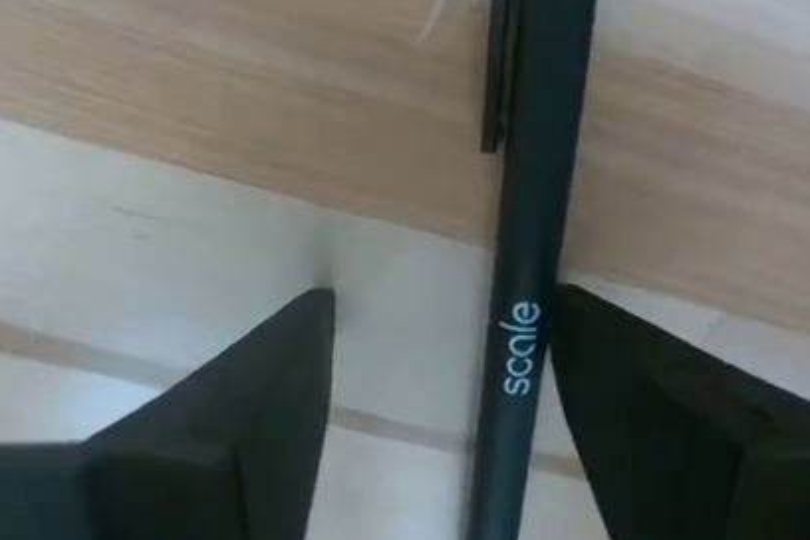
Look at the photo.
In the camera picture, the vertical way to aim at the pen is up.
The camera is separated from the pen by 7.7 cm.
